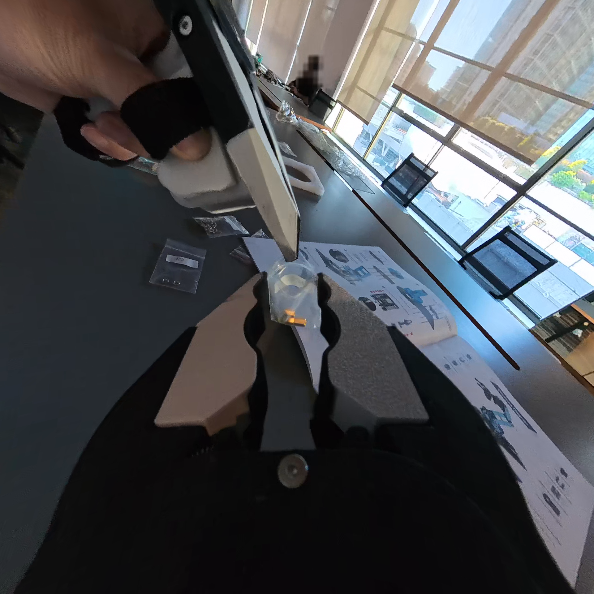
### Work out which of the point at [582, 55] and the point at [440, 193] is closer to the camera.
Should be the point at [582, 55].

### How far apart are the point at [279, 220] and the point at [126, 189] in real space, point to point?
About 10.6 in apart.

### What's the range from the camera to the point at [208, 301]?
Approximately 9.3 in.

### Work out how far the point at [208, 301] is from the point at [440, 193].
My estimate is 162.8 in.

